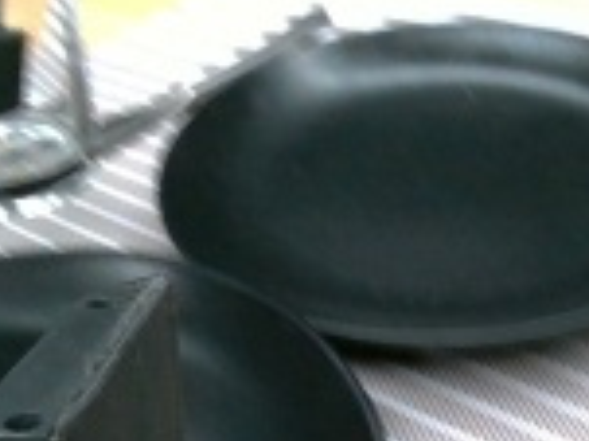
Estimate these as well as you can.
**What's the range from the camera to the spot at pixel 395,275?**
11.3 inches

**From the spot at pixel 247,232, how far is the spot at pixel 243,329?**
3.0 inches

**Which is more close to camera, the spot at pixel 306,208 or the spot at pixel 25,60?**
The spot at pixel 25,60

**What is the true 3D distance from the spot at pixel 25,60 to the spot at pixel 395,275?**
5.2 inches

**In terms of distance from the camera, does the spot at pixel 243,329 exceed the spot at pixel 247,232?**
No

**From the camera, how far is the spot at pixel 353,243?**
11.9 inches

